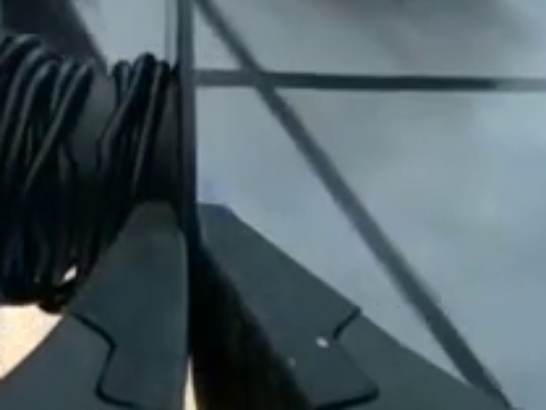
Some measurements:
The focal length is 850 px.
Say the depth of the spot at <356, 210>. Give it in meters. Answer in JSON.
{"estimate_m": 2.06}
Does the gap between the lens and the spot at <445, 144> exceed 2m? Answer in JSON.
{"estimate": true}
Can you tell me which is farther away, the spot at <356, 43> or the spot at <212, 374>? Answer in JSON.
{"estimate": "spot at <356, 43>"}
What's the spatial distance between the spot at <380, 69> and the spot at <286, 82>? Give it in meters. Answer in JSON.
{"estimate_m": 0.39}
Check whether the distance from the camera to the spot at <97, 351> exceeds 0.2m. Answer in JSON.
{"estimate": false}
